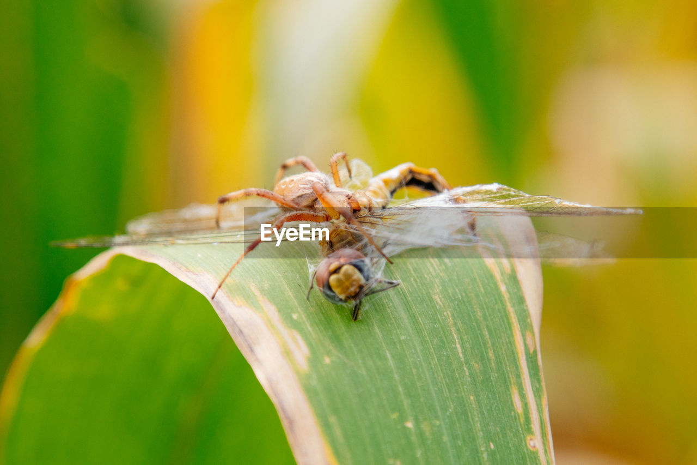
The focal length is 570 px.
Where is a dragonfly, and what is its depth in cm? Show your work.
Pixel: (363, 221)
Opposite edges: (62, 241), (639, 212)
Size in the image = √((639 - 62)² + (241 - 212)²) = 578 px
Real size ≈ 6.6 cm
Depth = focal length × real size / size in the image = 570 × 6.6 / 578 = 6.5 cm
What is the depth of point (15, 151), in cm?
8.7
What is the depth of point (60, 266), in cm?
9.2
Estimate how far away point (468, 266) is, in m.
0.059
